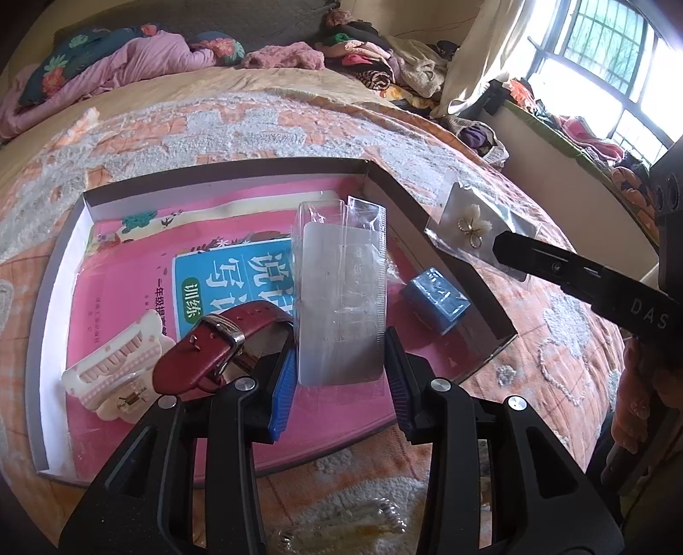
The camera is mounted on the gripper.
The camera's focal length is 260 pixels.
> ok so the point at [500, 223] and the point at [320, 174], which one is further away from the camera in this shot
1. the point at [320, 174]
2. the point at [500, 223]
1. the point at [320, 174]
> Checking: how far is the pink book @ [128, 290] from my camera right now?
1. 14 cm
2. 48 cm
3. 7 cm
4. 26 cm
1. 14 cm
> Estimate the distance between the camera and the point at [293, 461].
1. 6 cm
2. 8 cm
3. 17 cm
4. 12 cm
2. 8 cm
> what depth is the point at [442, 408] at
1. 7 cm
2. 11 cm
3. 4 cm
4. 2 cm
1. 7 cm
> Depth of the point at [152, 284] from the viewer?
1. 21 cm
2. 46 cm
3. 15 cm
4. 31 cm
3. 15 cm
